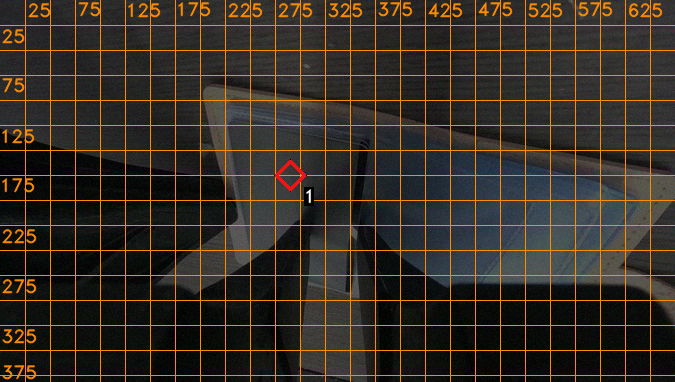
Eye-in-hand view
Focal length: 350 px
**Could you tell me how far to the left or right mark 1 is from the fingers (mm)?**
17 mm left.

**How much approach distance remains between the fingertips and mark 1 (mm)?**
Approx. 12 mm.

